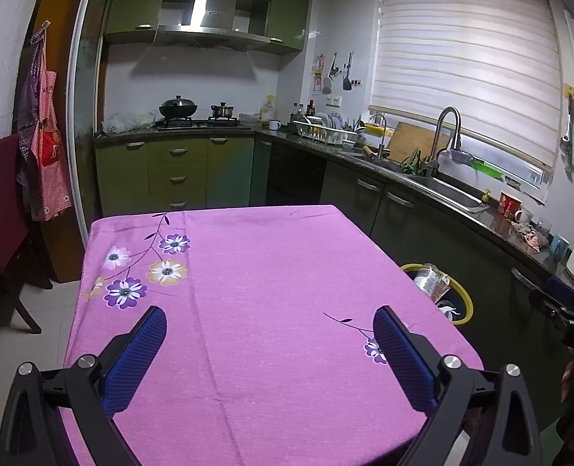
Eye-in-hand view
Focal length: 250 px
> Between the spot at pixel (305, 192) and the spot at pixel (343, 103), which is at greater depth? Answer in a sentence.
Looking at the spot at pixel (305, 192) and the spot at pixel (343, 103), the one further back is the spot at pixel (343, 103).
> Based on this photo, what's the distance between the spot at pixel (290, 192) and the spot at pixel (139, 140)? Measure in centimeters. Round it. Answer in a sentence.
The 3D distance between the spot at pixel (290, 192) and the spot at pixel (139, 140) comes to 114 cm.
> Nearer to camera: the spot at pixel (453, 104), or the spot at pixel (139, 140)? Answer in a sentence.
In this photo, of the spot at pixel (453, 104) and the spot at pixel (139, 140), the one closer to the camera is the spot at pixel (453, 104).
